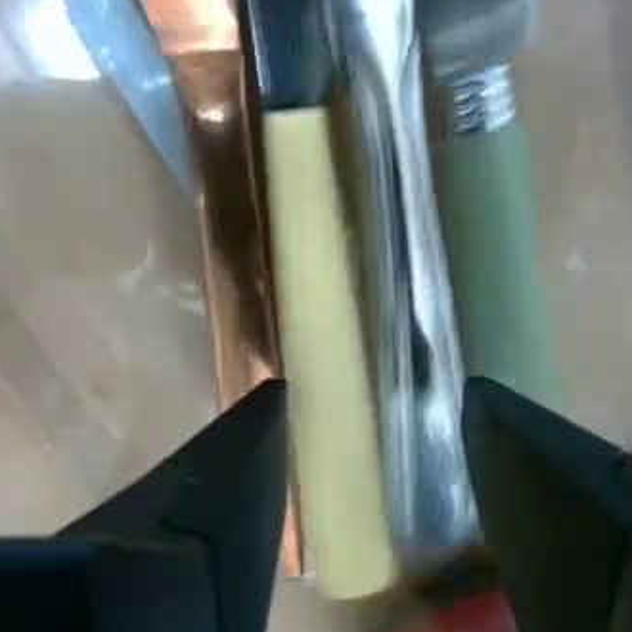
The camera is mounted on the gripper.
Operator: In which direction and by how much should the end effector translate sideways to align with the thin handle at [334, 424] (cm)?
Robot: Left 0.9 cm.
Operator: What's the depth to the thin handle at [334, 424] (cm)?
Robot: 11.0 cm.
